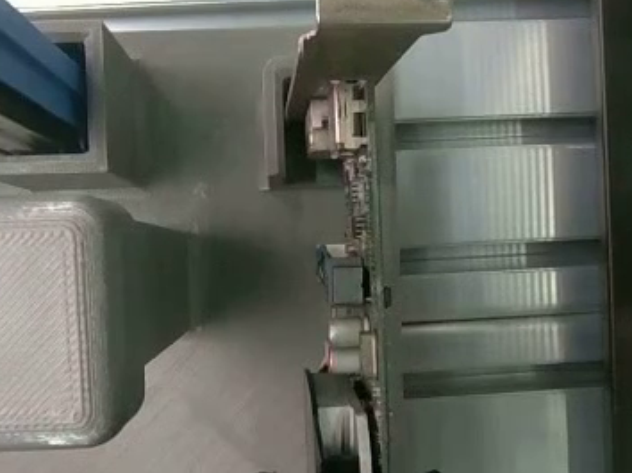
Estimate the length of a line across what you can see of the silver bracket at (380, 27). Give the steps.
Physical size ≈ 1.8 cm
Opposite edges: (317, 26), (445, 29)
Size in pixels = √((445 - 317)² + (29 - 26)²) = 128 px
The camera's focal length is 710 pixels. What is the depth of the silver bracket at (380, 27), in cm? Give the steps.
Depth = focal length × physical size / size in pixels = 710 × 1.8 / 128 = 10.0 cm
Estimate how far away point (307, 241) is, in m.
0.22
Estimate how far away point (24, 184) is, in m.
0.20
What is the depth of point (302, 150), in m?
0.20
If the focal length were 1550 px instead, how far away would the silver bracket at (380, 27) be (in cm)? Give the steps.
Depth = focal length × physical size / size in pixels = 1550 × 1.8 / 128 = 21.8 cm
